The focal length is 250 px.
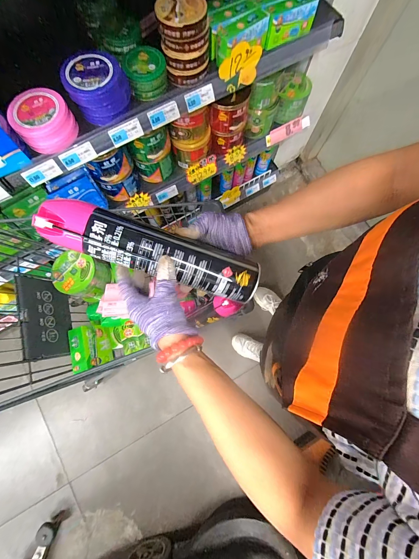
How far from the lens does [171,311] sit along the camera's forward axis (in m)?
0.299

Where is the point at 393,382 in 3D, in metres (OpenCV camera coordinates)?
(0.120, 0.068, 0.162)

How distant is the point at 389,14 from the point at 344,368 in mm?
1285

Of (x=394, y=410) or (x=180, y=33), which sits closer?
(x=394, y=410)

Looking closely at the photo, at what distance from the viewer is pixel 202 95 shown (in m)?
0.655

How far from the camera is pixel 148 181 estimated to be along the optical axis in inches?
35.71

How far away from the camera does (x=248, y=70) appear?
2.159ft

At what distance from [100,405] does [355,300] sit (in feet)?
4.275

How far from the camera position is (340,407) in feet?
0.629

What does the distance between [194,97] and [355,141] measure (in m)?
1.103

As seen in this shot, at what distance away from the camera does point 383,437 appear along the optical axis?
156 millimetres

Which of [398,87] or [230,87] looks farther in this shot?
[398,87]

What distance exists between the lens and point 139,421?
3.804 feet

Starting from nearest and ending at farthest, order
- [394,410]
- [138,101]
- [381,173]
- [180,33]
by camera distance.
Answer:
[394,410]
[381,173]
[180,33]
[138,101]

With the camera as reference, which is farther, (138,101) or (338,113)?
(338,113)

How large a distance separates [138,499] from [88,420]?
0.413 m

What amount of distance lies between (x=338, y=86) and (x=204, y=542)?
194.6 cm

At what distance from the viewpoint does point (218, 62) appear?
622 mm

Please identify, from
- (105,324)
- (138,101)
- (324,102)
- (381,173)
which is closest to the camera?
(381,173)

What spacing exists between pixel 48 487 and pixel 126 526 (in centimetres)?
40.6

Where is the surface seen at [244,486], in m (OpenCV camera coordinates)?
(0.036, 0.215, 0.253)

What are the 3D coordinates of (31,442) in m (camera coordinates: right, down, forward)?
(-0.882, 0.808, 1.193)

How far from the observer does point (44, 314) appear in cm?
68.6
